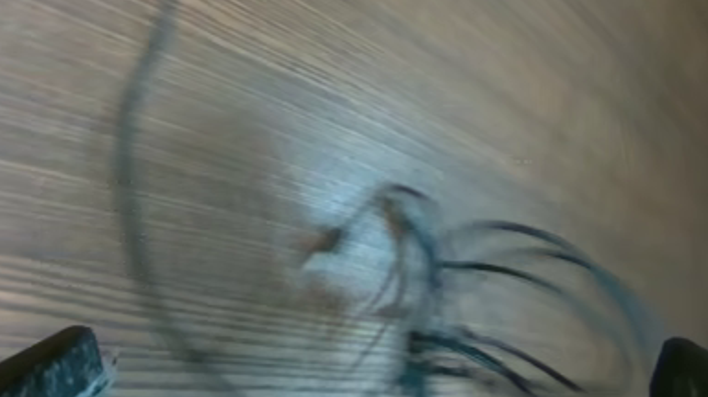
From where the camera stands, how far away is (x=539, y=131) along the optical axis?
0.475m

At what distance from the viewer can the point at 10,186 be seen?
0.252 meters

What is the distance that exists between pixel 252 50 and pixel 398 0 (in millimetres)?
104

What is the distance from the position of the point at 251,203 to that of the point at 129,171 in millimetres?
66

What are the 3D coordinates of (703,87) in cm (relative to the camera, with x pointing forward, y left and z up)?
(65.9, -40.5, 12.8)

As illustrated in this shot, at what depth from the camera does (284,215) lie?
33.8 centimetres

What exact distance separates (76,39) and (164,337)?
14.9 cm

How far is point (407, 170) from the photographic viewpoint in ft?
1.283

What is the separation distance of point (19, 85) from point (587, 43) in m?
0.428

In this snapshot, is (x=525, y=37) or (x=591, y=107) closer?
(x=525, y=37)

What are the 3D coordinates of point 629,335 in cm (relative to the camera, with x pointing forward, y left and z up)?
(65.4, -30.5, -15.1)

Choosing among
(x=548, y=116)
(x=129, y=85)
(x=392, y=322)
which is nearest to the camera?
(x=129, y=85)

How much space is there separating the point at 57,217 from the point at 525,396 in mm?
425

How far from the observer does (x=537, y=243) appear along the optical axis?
19.83 inches

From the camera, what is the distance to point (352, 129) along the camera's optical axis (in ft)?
1.167

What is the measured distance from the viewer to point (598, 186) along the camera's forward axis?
0.551 metres

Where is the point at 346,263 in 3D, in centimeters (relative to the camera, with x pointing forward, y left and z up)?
(37.4, 0.4, -4.0)

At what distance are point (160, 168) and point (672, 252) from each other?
61.7 centimetres

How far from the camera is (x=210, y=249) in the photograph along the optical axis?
315 millimetres

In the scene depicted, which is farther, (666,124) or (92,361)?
(666,124)

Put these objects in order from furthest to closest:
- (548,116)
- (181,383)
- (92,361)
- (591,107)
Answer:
(591,107)
(548,116)
(181,383)
(92,361)

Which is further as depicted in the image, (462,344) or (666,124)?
(666,124)

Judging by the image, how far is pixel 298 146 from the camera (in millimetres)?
335
